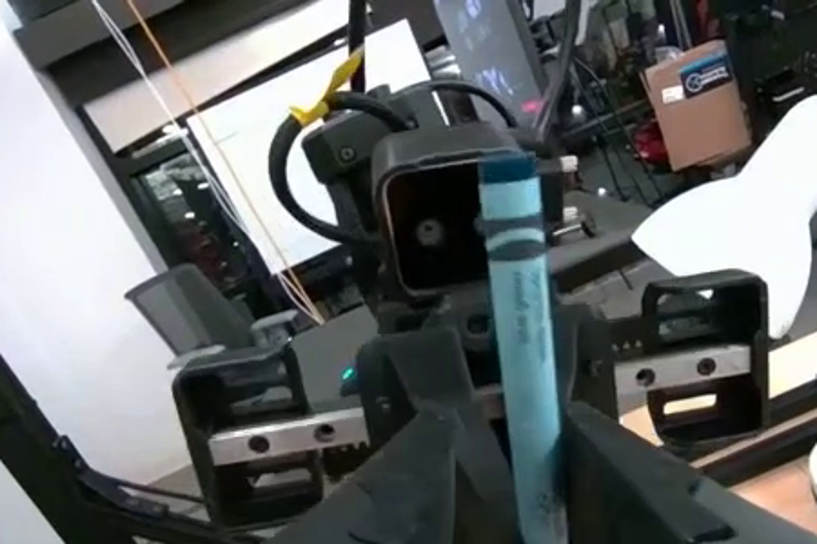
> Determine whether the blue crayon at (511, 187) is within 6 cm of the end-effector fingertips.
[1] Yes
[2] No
1
